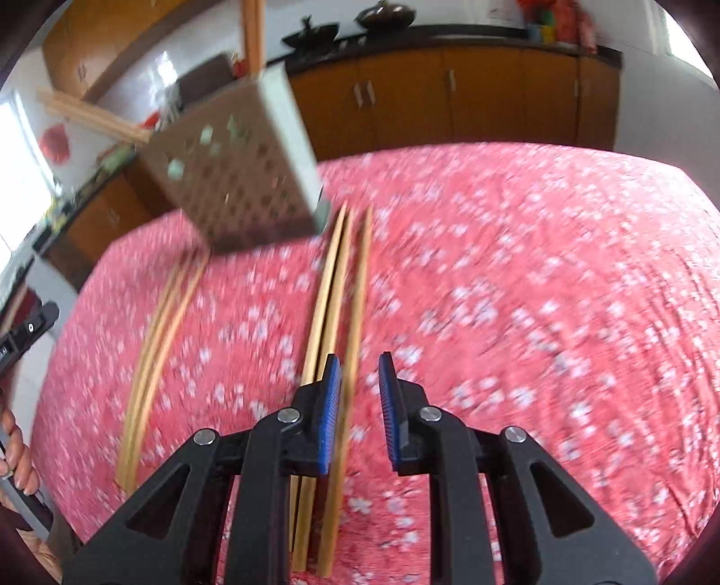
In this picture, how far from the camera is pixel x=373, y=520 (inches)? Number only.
4
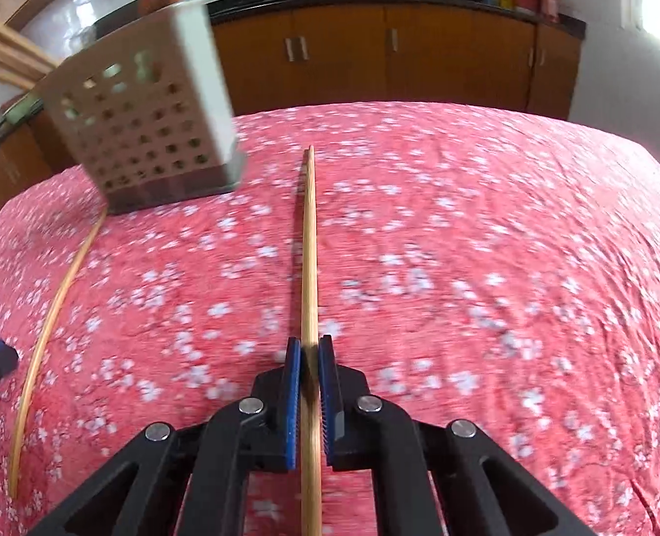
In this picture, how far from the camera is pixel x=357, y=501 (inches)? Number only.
4
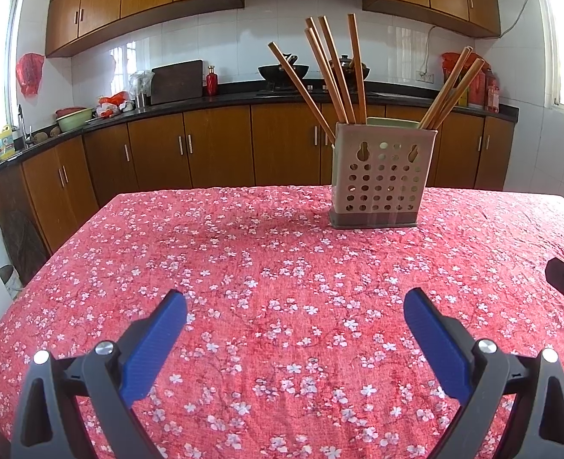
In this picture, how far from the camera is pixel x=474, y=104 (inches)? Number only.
57
